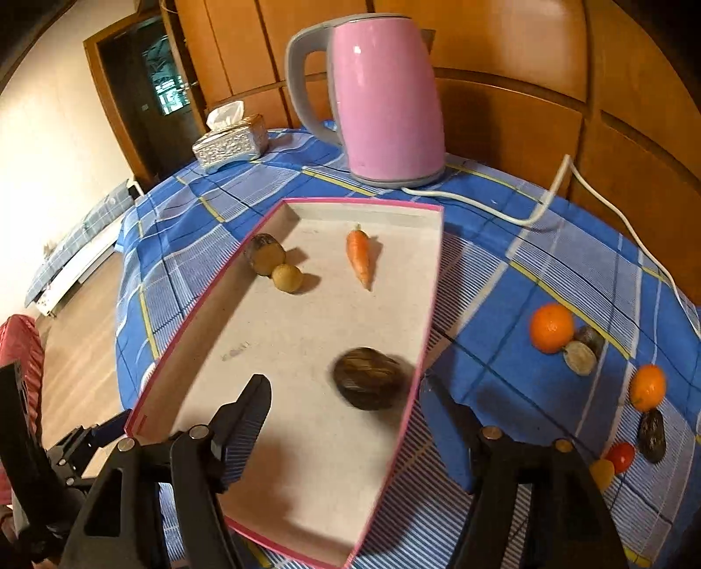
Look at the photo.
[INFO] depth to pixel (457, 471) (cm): 6.8
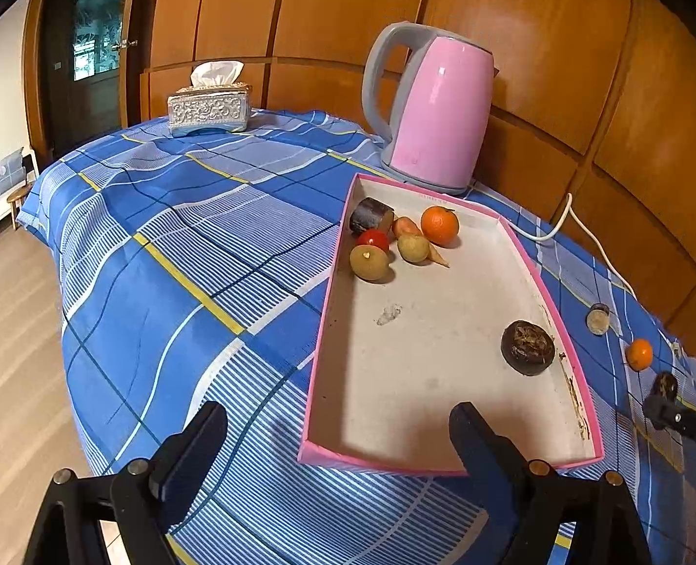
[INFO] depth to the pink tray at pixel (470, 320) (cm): 22.0
